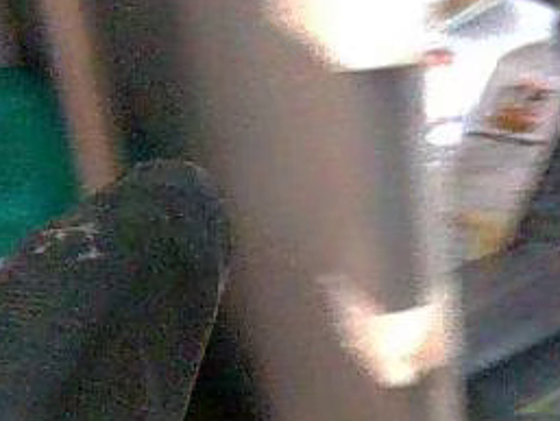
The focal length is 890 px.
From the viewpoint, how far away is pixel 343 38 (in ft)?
0.96

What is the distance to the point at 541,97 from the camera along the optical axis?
51.9cm

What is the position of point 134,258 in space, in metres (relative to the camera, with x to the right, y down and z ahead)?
(-0.012, 0.004, 0.079)

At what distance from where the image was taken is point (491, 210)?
0.55 meters

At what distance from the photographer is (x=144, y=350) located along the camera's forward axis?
0.260ft

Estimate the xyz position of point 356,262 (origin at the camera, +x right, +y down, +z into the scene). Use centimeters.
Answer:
(3.1, 2.1, 36.6)

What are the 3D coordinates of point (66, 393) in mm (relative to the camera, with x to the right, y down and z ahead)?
(-15, 13, 68)

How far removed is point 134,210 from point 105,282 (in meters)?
0.01

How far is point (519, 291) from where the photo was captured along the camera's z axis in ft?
1.94

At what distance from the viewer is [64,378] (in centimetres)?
6.7

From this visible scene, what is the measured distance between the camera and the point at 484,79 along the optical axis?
50.2cm

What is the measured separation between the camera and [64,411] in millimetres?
67

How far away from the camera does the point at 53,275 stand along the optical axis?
0.07m
